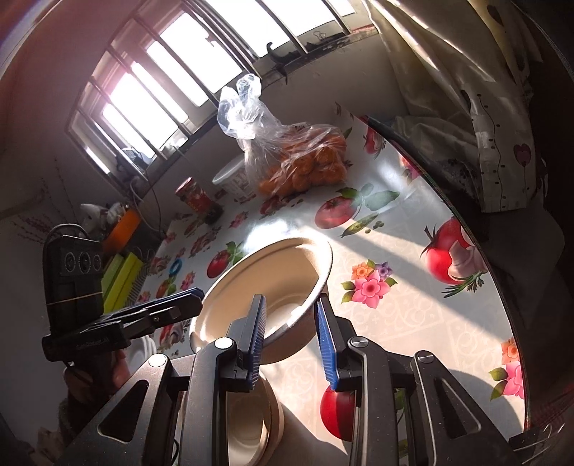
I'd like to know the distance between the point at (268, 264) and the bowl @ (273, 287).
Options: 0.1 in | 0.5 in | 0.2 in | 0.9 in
0.9 in
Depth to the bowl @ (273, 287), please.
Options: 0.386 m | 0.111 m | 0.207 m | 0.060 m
0.207 m
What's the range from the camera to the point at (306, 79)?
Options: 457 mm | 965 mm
457 mm
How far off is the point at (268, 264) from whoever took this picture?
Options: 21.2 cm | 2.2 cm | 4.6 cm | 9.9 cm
21.2 cm
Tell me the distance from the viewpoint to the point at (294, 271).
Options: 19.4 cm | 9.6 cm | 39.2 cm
19.4 cm
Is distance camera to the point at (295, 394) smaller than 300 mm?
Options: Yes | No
Yes
